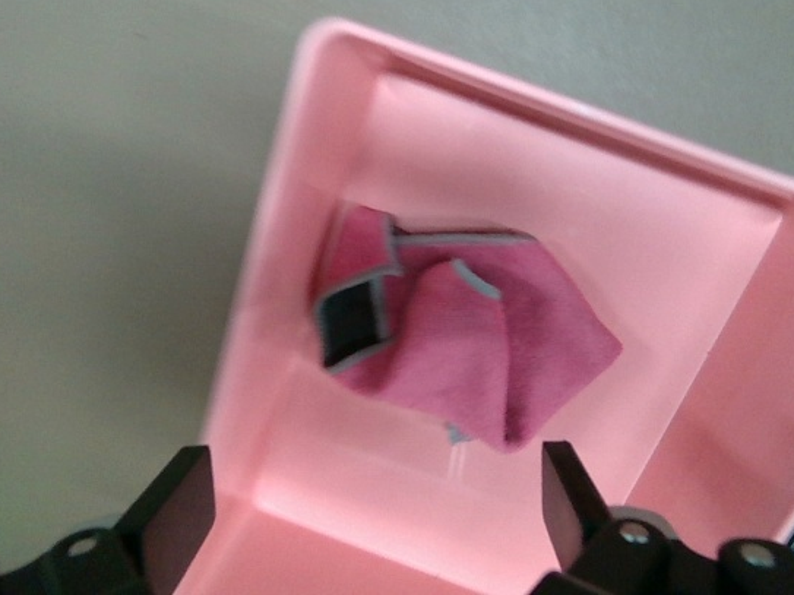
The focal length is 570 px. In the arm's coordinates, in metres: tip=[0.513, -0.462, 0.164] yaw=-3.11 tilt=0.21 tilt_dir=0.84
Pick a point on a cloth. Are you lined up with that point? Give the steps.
Cloth: at (470, 331)
Spot straight below the gripper: (428, 302)
Error right in the picture ≈ 0.022 m
Error up in the picture ≈ -0.014 m
Picture right, in the arm's axes = (cos(yaw), sin(yaw)) = (cos(-3.11), sin(-3.11)) = (-1.000, -0.032)
Picture up, in the arm's axes = (-sin(yaw), cos(yaw)) = (0.032, -1.000)
Move = error right · picture right + error up · picture up = 0.022 · (-1.000, -0.032) + (-0.014) · (0.032, -1.000) = (-0.022, 0.013) m
Goal = tip + move = (0.513, -0.462) + (-0.022, 0.013) = (0.491, -0.449) m
Length of the move = √((-0.022)² + 0.013²) = 0.026 m
Lined up (within 0.02 m)? 0.026 ≥ 0.02, so no
